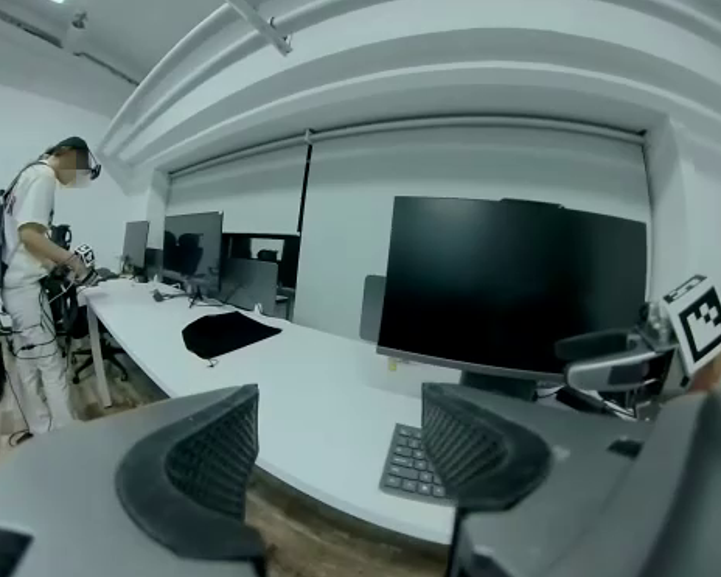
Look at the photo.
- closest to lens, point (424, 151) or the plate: not in frame
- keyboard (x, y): (407, 464)
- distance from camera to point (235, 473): 7 centimeters
